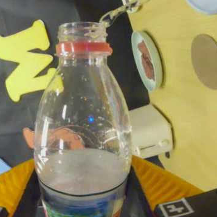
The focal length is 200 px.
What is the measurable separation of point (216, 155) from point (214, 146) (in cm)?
1.9

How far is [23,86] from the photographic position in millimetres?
856

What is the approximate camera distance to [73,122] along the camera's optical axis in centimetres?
9.5

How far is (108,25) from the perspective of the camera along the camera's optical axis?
72.2cm

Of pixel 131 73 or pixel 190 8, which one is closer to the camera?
pixel 190 8

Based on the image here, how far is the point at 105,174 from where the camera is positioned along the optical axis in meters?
0.101

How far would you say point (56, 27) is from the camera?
0.742 metres

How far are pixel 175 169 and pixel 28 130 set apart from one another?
2.330 ft

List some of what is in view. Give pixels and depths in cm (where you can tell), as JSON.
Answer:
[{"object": "small dish", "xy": [146, 60]}, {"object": "clear plastic bottle", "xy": [83, 108]}, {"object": "white box", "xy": [151, 129], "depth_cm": 55.6}, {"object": "round brown coaster", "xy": [209, 61], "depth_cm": 26.5}]

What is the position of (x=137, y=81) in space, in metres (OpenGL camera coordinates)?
(0.121, 0.122, -0.802)

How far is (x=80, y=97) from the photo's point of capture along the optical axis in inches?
3.79

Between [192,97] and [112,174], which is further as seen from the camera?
[192,97]

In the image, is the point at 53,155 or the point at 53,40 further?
the point at 53,40

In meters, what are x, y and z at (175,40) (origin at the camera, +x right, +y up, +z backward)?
(0.138, 0.148, -0.358)

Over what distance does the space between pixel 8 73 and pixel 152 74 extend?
671mm

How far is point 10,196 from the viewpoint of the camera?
0.289 ft

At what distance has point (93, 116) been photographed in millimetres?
97

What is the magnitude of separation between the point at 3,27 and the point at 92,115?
91.1cm
